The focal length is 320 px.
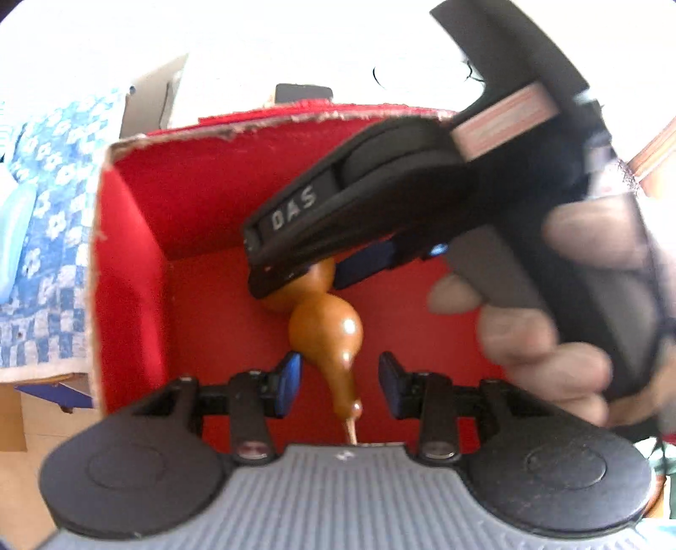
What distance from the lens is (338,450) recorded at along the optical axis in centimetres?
6.1

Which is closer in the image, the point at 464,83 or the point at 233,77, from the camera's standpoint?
the point at 233,77

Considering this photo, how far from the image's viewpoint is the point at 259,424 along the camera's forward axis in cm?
7.1

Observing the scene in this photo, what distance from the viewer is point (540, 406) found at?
7.3 cm

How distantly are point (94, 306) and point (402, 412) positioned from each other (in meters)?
0.122

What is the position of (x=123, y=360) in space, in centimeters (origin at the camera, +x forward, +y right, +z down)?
(10.8, -9.8, 3.4)

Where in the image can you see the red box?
(127, 262)

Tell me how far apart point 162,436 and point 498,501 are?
72 mm

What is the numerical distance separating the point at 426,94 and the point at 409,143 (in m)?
0.395

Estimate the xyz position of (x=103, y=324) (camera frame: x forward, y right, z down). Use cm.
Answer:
(9.6, -9.8, 1.7)

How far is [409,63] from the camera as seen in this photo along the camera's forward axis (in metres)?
0.429

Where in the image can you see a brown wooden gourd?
(325,330)

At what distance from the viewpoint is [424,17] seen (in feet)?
1.330

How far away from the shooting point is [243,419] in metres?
0.072

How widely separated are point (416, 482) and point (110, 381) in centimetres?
11.2

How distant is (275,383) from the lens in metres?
0.101

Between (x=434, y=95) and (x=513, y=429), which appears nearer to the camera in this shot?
(x=513, y=429)

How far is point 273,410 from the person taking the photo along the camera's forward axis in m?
0.097

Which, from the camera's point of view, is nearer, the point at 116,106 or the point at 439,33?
the point at 116,106
